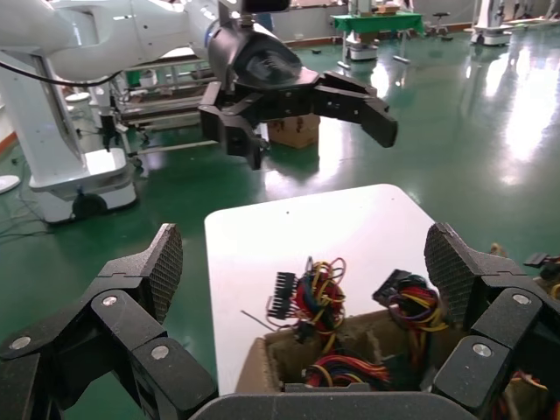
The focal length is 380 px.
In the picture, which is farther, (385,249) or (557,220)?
(557,220)

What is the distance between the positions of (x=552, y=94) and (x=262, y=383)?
174.82 inches

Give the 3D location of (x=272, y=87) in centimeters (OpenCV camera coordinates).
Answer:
(-0.6, -10.4, 32.3)

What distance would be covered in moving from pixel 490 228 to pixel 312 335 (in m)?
1.978

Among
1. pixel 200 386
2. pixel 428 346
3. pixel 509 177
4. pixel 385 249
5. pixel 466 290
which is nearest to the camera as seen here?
pixel 200 386

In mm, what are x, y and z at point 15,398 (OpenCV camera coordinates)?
(-50, 35, 70)

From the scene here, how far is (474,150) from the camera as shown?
2.780 m

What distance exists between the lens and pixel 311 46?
613.6 centimetres

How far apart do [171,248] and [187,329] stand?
1.493 meters

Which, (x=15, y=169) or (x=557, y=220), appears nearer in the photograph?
(x=557, y=220)

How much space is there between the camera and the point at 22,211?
2.342m

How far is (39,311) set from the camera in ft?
5.273

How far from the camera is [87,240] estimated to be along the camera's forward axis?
80.59 inches

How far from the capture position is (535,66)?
14.776ft

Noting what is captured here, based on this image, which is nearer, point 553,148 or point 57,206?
point 57,206

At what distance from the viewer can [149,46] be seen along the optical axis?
0.554m

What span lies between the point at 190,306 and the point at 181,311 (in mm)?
43

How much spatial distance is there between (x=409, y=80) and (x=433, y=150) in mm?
1875

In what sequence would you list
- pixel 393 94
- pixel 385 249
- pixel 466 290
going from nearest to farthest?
pixel 466 290, pixel 385 249, pixel 393 94

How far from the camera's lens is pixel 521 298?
0.098 metres

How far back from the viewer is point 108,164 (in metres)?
2.229

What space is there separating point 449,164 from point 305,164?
3.223ft

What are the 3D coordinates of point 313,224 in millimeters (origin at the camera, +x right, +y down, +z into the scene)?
(86, 37, 985)
